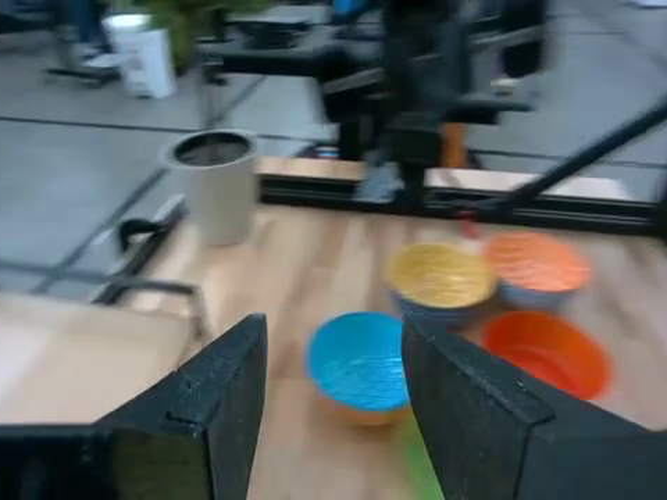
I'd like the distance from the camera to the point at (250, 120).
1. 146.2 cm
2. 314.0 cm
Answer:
2.
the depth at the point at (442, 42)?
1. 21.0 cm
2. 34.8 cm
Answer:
2.
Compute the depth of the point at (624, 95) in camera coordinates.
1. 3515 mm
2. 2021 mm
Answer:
1.
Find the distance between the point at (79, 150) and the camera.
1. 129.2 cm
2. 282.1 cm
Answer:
2.
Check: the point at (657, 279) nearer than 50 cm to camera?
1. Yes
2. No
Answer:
2.
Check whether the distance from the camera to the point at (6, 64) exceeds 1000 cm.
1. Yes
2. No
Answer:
2.
